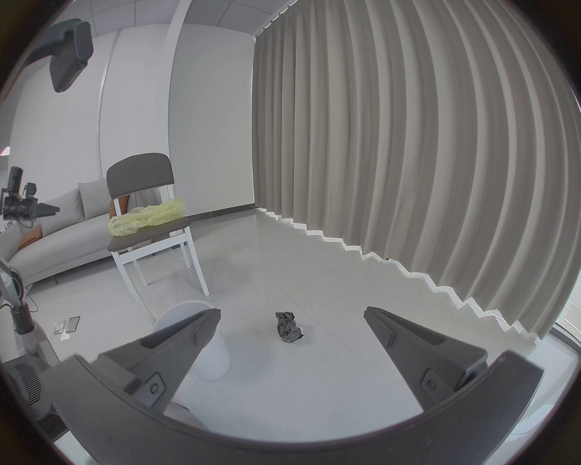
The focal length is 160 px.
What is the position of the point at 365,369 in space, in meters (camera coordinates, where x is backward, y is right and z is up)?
(-0.434, 0.283, -0.514)

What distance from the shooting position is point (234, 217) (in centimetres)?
212.0

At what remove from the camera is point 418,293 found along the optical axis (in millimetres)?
752

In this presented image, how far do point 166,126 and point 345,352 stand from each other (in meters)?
1.867

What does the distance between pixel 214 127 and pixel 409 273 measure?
2.637m

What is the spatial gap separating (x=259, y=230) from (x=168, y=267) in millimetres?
960

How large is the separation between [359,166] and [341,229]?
0.572m

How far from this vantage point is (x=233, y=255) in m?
1.209

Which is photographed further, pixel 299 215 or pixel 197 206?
pixel 197 206

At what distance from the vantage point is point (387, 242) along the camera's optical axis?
3.351 ft

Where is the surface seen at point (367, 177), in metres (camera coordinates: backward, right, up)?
(-1.036, 0.560, 0.401)

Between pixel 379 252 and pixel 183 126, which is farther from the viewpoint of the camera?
pixel 183 126

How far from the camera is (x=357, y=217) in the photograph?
118.7 centimetres

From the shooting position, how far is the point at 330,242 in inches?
55.83

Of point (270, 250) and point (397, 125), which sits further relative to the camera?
point (270, 250)

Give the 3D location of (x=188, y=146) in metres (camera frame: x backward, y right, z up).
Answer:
(-1.626, -1.296, 1.094)

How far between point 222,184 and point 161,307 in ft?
5.890

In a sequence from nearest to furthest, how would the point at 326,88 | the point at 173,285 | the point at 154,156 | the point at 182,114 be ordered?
the point at 154,156, the point at 173,285, the point at 326,88, the point at 182,114

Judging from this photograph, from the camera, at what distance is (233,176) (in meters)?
2.123

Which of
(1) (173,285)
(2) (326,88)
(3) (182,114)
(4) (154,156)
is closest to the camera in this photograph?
(4) (154,156)

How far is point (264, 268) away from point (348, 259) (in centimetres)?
63.2

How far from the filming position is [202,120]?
1609 mm

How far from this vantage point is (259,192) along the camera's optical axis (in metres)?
2.342
